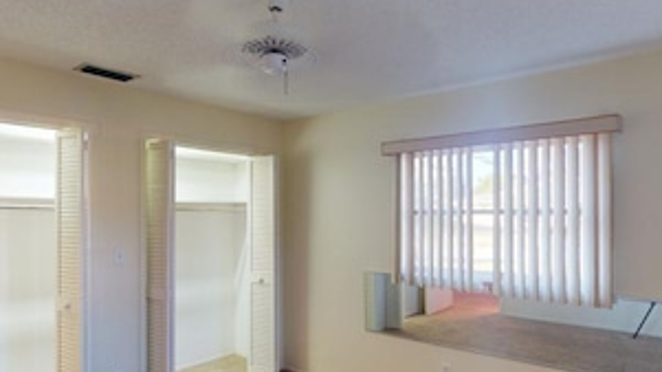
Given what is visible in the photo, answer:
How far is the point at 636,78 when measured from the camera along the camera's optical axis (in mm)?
3000

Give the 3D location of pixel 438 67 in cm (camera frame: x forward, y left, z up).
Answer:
(325, -67, 74)

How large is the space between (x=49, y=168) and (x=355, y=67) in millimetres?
2774

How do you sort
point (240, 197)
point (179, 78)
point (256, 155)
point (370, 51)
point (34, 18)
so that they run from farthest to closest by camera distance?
1. point (240, 197)
2. point (256, 155)
3. point (179, 78)
4. point (370, 51)
5. point (34, 18)

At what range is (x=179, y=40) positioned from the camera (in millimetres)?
2714

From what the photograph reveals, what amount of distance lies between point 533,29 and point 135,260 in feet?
9.88

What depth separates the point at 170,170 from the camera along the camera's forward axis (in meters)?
3.70

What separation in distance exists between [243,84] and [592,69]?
2262 mm

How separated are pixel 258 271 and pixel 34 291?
1.85m

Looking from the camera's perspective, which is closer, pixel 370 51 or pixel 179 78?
pixel 370 51

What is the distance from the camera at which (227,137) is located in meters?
4.40

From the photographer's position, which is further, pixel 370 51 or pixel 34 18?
pixel 370 51

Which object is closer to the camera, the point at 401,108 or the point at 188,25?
the point at 188,25

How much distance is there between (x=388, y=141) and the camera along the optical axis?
161 inches

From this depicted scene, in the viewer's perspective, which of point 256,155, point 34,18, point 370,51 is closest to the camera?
point 34,18

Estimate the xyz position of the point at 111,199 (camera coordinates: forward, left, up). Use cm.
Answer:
(356, 158, -10)

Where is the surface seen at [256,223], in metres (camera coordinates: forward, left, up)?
(4.72, 0.72, -0.36)

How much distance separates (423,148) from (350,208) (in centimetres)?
88

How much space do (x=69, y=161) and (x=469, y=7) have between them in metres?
2.63

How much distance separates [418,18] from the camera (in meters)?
2.47

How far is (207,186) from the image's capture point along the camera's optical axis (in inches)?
211

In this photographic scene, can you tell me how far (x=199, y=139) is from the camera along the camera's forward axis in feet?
13.6

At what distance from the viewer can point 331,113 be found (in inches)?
179
